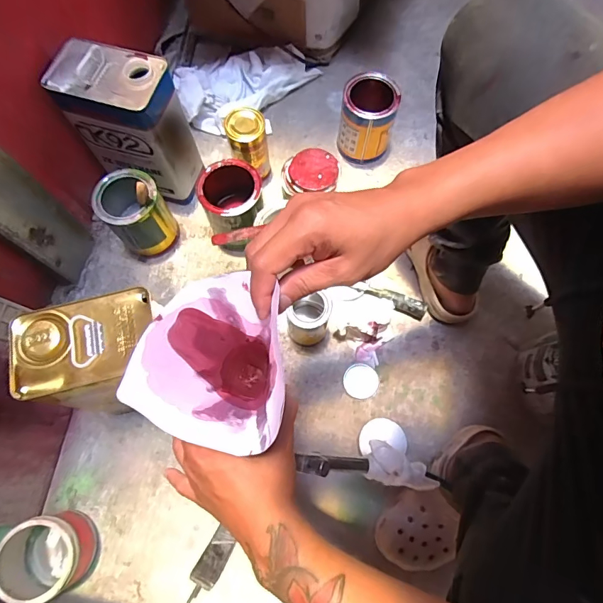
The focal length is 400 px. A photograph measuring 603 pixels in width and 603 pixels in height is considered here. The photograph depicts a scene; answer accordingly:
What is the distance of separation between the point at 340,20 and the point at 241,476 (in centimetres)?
92.2

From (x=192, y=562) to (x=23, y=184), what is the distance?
0.609 metres

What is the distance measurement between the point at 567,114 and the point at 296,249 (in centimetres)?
20.9

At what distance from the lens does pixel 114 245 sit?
2.546ft

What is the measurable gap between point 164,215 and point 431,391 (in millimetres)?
557

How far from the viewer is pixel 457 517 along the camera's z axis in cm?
57.2

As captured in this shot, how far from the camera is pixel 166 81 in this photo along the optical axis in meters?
0.620

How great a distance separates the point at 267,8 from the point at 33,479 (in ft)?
3.112

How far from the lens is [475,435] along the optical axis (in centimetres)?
62.4

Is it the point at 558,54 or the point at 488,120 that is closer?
the point at 558,54

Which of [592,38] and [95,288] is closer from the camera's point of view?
[592,38]

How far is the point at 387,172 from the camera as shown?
84.6cm

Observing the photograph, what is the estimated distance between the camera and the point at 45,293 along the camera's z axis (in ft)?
2.358

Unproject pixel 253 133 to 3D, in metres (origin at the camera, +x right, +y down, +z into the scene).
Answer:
(-0.083, -0.292, 0.702)

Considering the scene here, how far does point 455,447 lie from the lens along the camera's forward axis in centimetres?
61.9

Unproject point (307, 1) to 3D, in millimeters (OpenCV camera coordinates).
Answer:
(12, -587, 793)

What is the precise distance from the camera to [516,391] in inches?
27.09

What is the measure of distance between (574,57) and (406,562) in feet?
2.108

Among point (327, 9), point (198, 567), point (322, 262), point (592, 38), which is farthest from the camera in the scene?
point (327, 9)

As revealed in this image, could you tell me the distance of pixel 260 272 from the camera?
0.878 feet

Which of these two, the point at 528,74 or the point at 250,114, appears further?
the point at 250,114

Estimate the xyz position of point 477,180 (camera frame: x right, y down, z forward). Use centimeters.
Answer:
(12.3, -8.4, 28.2)

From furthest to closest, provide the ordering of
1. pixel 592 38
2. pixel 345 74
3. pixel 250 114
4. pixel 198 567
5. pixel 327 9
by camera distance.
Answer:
pixel 345 74 → pixel 327 9 → pixel 250 114 → pixel 198 567 → pixel 592 38
